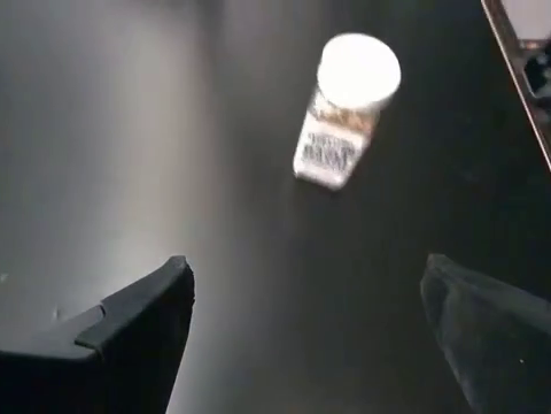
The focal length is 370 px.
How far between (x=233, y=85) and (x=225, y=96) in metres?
0.014

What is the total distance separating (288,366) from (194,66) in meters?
0.260

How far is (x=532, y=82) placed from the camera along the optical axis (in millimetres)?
351

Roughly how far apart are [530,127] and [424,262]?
0.184 metres

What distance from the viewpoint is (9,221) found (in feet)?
0.850

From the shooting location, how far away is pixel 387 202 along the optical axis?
29.7cm

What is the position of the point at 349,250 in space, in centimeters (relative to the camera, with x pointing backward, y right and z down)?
(-27.7, 5.5, 3.2)

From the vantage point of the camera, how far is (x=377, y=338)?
0.253 m

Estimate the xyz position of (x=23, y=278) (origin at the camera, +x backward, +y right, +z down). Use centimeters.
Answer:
(-24.4, -16.8, 4.8)

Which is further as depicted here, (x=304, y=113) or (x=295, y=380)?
(x=304, y=113)

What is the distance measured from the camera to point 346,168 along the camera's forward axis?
0.872 feet

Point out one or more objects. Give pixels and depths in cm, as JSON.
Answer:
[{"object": "jar", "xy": [349, 104], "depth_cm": 20.6}]

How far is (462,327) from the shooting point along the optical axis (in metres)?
0.086

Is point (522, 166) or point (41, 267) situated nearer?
point (41, 267)

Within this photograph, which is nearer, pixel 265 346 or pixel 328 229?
pixel 265 346

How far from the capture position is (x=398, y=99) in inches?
13.46

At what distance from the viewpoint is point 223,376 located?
23.3 cm

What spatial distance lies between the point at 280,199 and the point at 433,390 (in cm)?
16.8
